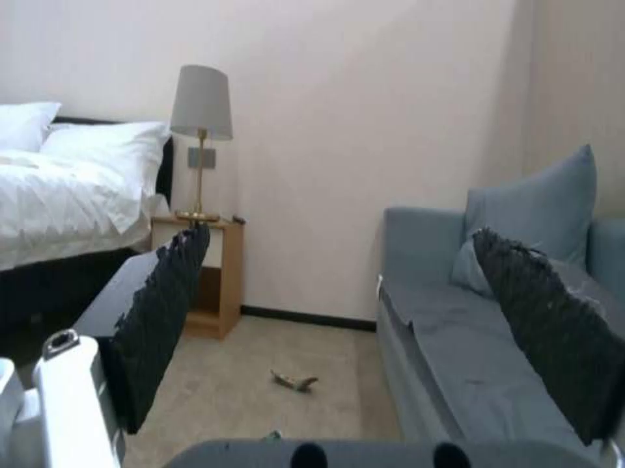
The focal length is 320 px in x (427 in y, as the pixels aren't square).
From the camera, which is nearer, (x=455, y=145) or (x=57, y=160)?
(x=57, y=160)

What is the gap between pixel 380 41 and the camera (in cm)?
183.7

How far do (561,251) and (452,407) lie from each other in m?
0.865

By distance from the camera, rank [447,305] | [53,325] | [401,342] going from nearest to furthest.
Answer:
1. [401,342]
2. [447,305]
3. [53,325]

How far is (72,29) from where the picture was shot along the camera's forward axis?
1.982 meters

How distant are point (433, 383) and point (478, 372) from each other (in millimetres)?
92

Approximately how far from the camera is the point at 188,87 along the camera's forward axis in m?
1.558

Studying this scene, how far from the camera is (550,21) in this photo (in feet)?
5.266

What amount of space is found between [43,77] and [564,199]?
112.19 inches

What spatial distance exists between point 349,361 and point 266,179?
93.9cm

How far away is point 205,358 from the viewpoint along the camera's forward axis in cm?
137.4

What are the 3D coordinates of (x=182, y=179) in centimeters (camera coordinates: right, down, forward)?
(-81.2, -25.2, 197.0)

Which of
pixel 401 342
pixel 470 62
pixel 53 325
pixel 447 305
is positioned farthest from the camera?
pixel 470 62

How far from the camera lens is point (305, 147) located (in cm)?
190.8

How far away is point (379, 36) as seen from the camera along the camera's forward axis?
183.6 cm

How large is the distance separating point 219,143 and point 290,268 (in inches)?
28.76

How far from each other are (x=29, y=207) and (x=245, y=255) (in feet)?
3.566

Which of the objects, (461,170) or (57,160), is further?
(461,170)

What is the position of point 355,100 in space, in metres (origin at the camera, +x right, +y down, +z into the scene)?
(0.248, -0.590, 1.869)

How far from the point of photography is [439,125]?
72.04 inches

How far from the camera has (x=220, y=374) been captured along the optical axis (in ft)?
4.182

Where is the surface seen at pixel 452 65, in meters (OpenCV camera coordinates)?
(0.795, -0.724, 1.807)
